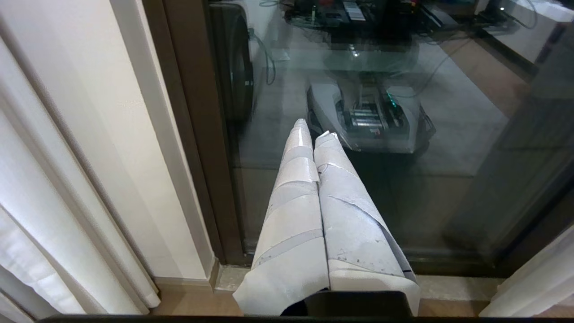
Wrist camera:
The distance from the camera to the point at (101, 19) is 43 centimeters.
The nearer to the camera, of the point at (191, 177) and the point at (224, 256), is the point at (191, 177).
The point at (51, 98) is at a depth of 52 centimeters.
